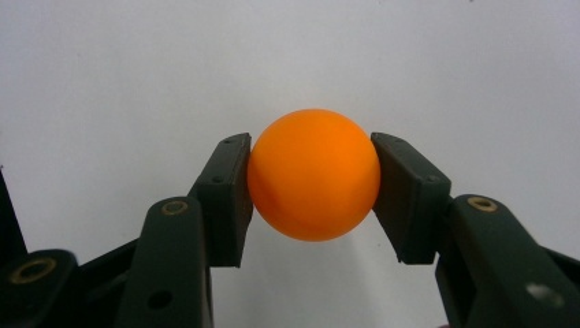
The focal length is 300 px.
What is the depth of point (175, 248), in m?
0.060
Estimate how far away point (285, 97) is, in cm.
17.0
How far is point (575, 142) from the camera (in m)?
0.159
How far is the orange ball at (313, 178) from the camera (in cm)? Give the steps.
Real size ≈ 4.1 cm
Endpoints: (313, 110), (313, 239)
Size in the image = 239 - 110 = 129 px
Distance from the camera = focal length · real size / size in the image = 300 · 4.1 / 129 = 9.5 cm
